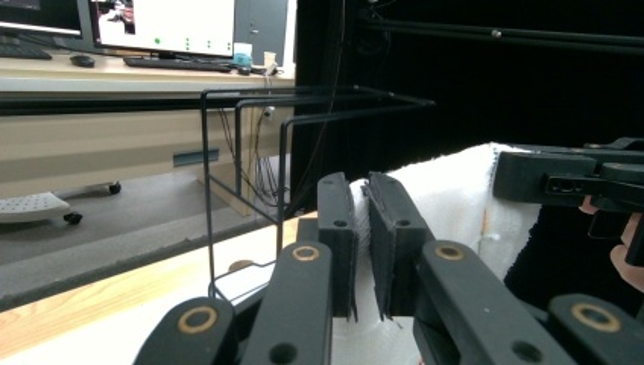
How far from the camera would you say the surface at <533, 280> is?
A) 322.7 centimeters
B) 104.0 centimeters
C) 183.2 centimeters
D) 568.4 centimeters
B
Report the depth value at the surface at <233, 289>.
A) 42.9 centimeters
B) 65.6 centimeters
A
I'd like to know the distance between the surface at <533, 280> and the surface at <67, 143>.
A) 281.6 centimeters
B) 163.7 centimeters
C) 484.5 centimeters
B
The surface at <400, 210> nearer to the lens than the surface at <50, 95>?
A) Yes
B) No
A
